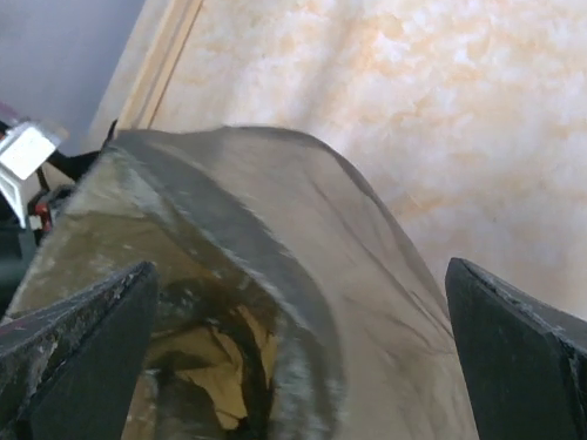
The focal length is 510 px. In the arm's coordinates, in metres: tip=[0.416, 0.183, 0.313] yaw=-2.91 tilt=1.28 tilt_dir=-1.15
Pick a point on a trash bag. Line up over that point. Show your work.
Trash bag: at (302, 380)
Spot straight below the gripper: (516, 344)
Offset right in the picture ≈ -0.023 m
Offset up in the picture ≈ -0.031 m
Picture right, in the arm's axes = (cos(yaw), sin(yaw)) = (cos(-2.91), sin(-2.91)) = (-0.973, -0.230)
Picture up, in the arm's axes = (-sin(yaw), cos(yaw)) = (0.230, -0.973)
Move = offset right · picture right + offset up · picture up = -0.023 · (-0.973, -0.230) + (-0.031) · (0.230, -0.973) = (0.015, 0.035) m
Goal = tip + move = (0.416, 0.183) + (0.015, 0.035) = (0.431, 0.218) m
Distance to move = √(0.015² + 0.035²) = 0.038 m
Lined up before the move (within 0.02 m)? 0.038 ≥ 0.02, so no
